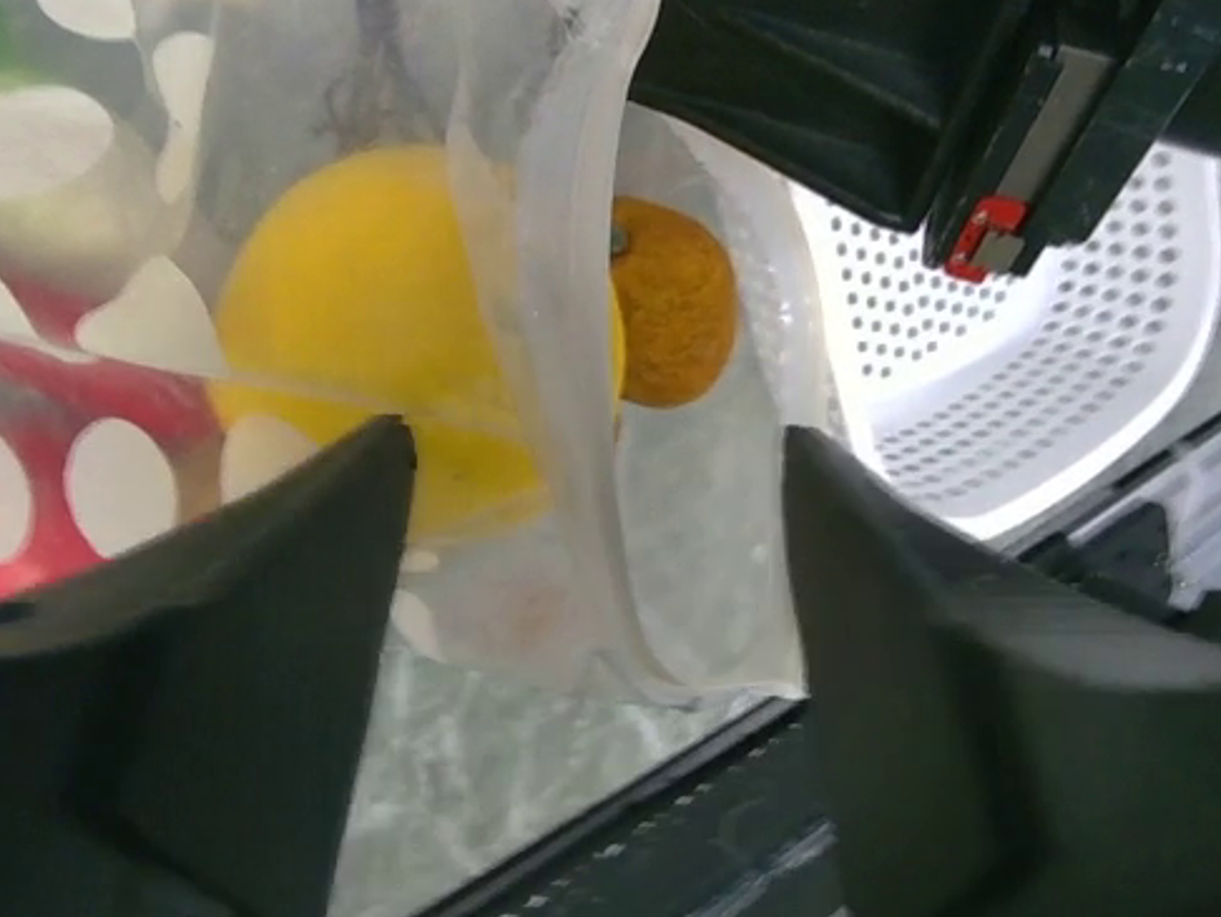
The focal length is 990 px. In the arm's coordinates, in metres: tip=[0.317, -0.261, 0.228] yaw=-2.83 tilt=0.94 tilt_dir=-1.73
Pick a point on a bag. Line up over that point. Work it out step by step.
Bag: at (390, 84)
Spot straight below the gripper: (285, 335)
Offset right in the picture ~ -0.009 m (as if seen from straight overhead; perspective puts the point's pixel right of the landing spot)
Offset up in the picture ~ 0.063 m
Picture right, in the arm's axes = (cos(yaw), sin(yaw)) = (cos(-2.83), sin(-2.83)) = (-0.952, -0.307)
Picture up, in the arm's axes = (-sin(yaw), cos(yaw)) = (0.307, -0.952)
Move = offset right * picture right + offset up * picture up = -0.009 * (-0.952, -0.307) + 0.063 * (0.307, -0.952) = (0.028, -0.057) m
Goal = tip + move = (0.317, -0.261) + (0.028, -0.057) = (0.345, -0.318) m
Length of the move = sqrt(0.028**2 + (-0.057)**2) = 0.064 m
Lined up before the move (within 0.02 m)? 0.064 >= 0.02, so no
